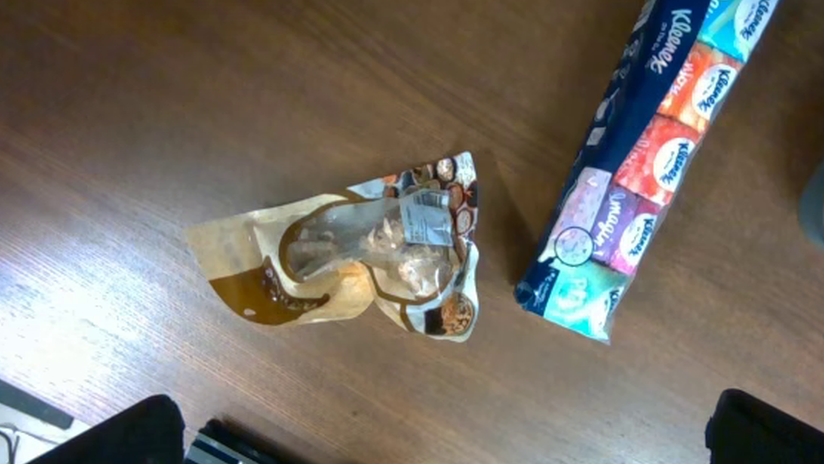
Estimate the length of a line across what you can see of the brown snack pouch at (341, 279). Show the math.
Real size ≈ 17.6 cm
Opposite edges: (231, 309), (473, 244)
Size in pixels = √((473 - 231)² + (309 - 244)²) = 251 px
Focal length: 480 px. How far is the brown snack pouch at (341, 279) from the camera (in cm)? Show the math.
Depth = focal length × real size / size in pixels = 480 × 17.6 / 251 = 33.7 cm
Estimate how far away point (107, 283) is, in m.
0.40
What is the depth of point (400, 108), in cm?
37.7
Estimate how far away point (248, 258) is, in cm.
36.8
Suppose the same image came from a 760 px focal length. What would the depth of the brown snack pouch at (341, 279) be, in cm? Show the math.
Depth = focal length × real size / size in pixels = 760 × 17.6 / 251 = 53.3 cm
